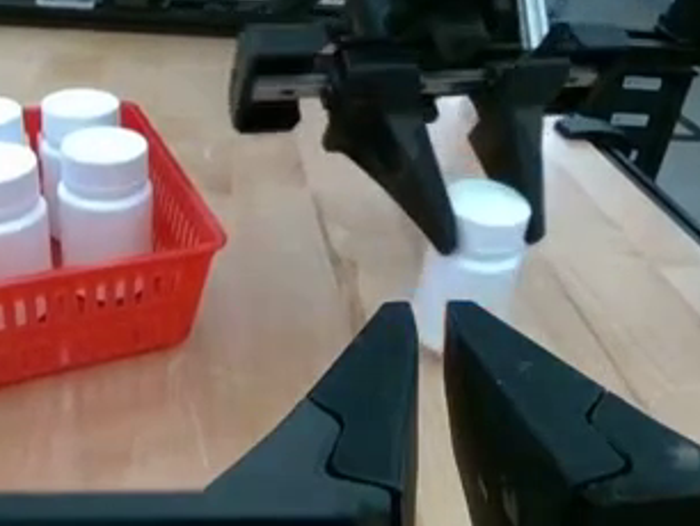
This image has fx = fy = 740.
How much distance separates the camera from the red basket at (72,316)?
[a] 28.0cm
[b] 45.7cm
a
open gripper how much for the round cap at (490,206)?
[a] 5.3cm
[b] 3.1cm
b
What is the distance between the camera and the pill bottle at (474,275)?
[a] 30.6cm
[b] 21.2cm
a
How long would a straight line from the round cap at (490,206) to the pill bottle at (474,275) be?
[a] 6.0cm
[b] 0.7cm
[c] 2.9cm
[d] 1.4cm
c
